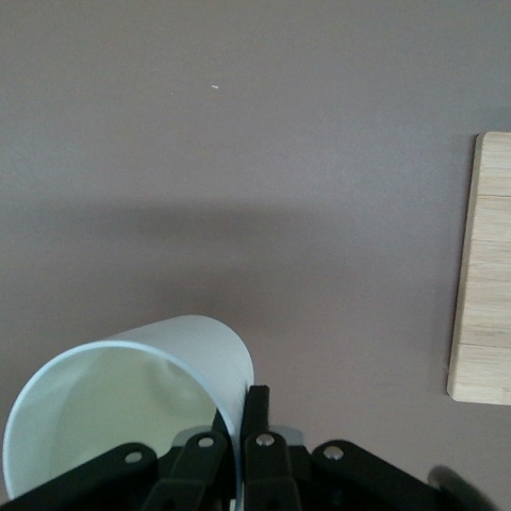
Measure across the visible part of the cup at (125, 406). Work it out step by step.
Actual size ≈ 7.2 cm
Opposite edges: (12, 408), (243, 404)
Size in the image = √((243 - 12)² + (408 - 404)²) = 231 px
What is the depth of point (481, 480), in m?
0.395
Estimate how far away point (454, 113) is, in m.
0.351
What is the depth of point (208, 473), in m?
0.102
